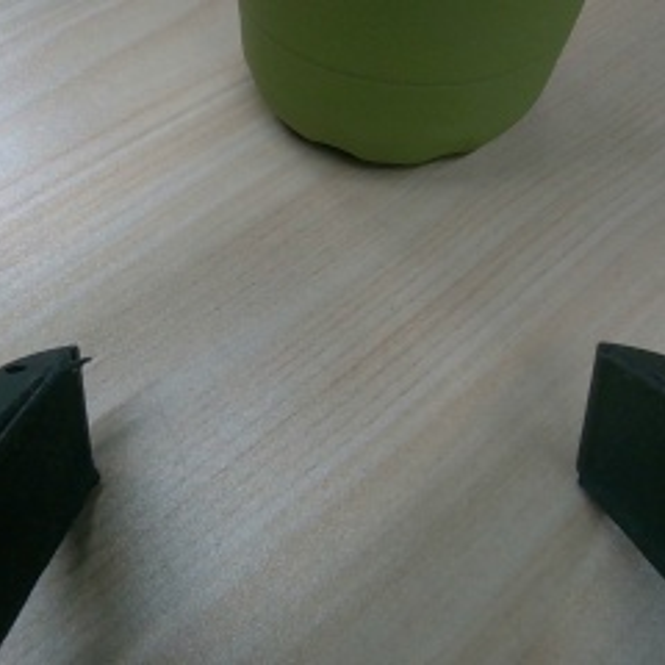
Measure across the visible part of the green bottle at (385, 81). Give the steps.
Physical size ~ 6.1 cm
Endpoints: (256, 81), (547, 81)
Size in pixels = 547 - 256 = 291 px
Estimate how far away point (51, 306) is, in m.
0.117
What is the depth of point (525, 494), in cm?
10.1
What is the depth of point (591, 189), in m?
0.133
